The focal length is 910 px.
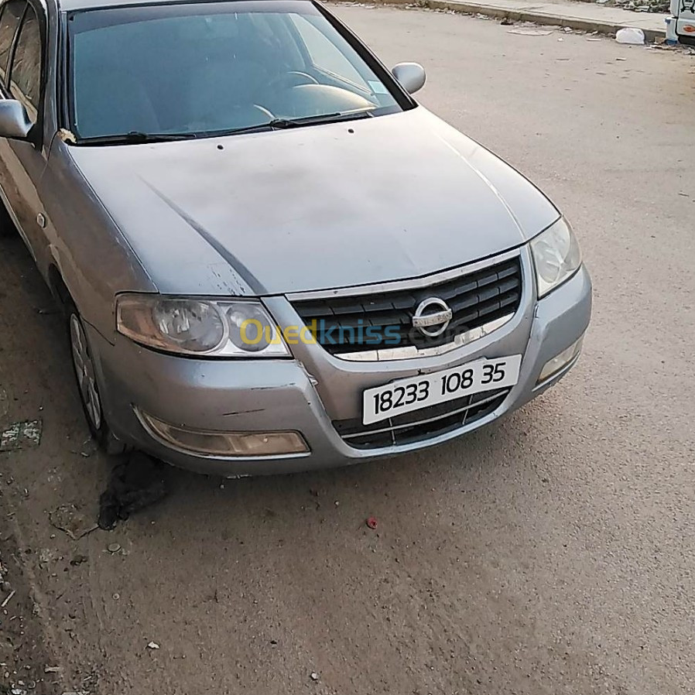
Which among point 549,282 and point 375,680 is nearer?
point 375,680

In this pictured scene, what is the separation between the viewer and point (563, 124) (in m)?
8.40

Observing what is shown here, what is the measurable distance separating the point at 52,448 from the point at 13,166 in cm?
145

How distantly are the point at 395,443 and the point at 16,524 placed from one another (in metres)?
1.37

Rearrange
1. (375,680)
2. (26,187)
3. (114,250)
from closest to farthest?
(375,680) < (114,250) < (26,187)

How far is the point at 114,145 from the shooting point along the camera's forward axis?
142 inches

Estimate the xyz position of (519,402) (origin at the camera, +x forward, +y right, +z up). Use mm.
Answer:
(3192, 607, -192)

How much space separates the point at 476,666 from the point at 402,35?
13075 millimetres

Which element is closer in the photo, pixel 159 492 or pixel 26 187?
pixel 159 492

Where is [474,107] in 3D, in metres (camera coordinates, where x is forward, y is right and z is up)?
(9.05, 1.28, 2.41)

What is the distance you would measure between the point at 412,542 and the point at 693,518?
98cm

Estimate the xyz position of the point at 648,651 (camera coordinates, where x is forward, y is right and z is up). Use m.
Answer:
(2.62, 0.87, -0.87)

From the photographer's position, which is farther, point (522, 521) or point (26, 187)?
point (26, 187)

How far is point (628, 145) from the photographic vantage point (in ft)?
25.2

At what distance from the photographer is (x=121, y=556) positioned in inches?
120

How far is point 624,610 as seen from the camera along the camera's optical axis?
9.06ft

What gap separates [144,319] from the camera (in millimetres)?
2868

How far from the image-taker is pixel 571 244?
134 inches

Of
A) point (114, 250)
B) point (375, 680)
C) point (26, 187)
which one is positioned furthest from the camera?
point (26, 187)

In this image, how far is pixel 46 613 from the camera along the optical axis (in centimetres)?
281

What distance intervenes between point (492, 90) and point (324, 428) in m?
7.89

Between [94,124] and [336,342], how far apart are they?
1.62 m

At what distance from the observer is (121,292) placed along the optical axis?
2.93m
